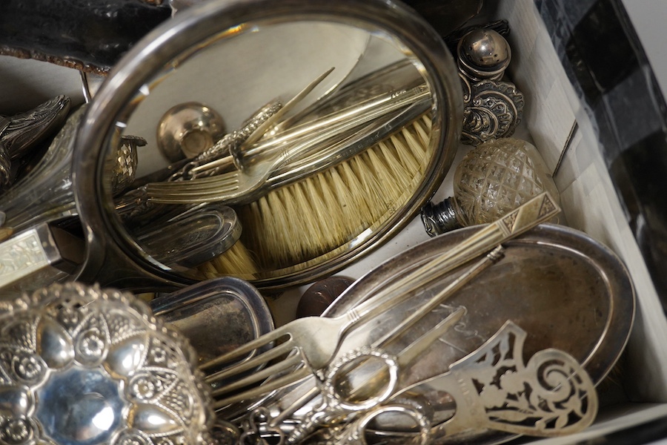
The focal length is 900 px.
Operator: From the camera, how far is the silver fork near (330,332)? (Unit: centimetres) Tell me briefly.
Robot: I'd estimate 38.8 cm.
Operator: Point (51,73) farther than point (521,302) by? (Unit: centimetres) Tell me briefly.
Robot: 7.5 cm more distance.
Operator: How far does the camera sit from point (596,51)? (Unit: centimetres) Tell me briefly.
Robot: Roughly 38.2 cm from the viewpoint.
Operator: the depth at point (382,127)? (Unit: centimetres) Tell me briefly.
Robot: About 43.5 cm.
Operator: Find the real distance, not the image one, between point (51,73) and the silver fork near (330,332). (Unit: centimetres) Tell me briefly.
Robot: About 20.6 cm.
